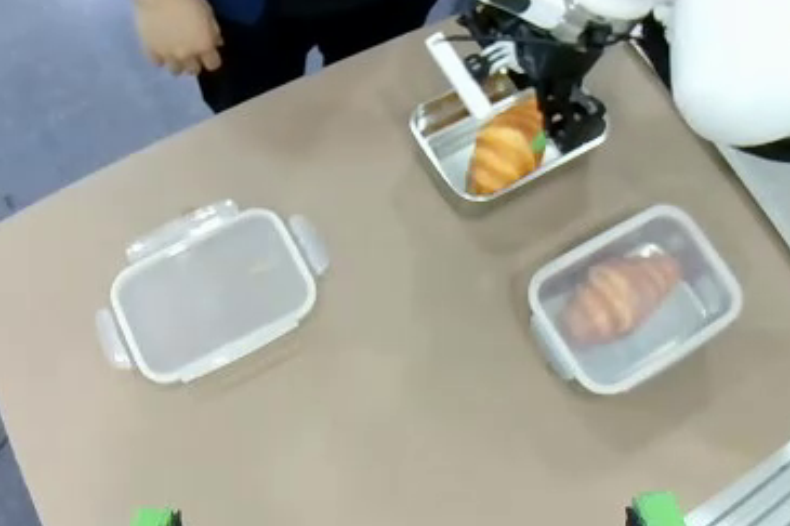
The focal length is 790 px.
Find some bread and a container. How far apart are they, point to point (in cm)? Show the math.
Bread: pixel (620, 293), depth ~ 71.9 cm
Container: pixel (702, 304), depth ~ 75.1 cm
Gap across the image ~ 9.7 cm
Depth gap = 75.1 - 71.9 = 3.2 cm
Straight-line distance = sqrt(gap across the image**2 + depth gap**2) = sqrt(9.7**2 + 3.2**2) = 10.2 cm
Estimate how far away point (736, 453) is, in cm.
70.9
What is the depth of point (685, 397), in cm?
72.8
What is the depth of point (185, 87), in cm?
187.8
